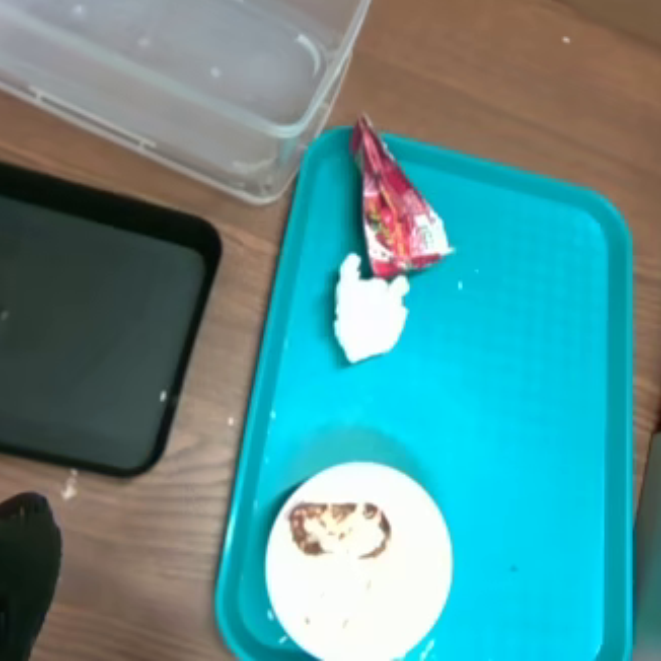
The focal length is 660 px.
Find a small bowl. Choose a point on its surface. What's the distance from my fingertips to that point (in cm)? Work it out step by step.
Where the fingertips would meet: pixel (368, 531), depth ≈ 9.5 cm
Small bowl: pixel (357, 603), depth ≈ 43.3 cm
Forward = object depth - fingertip depth = 43.3 - 9.5 = 33.8 cm
Right of the fingertips ≈ -1.0 cm
Down from the fingertips ≈ 16.7 cm
Distance = sqrt(forward^2 + right^2 + down^2) = sqrt(33.8^2 + (-1.0)^2 + 16.7^2) = 37.7 cm
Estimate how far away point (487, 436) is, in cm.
51.4
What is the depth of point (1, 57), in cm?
48.1
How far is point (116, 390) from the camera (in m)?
0.453
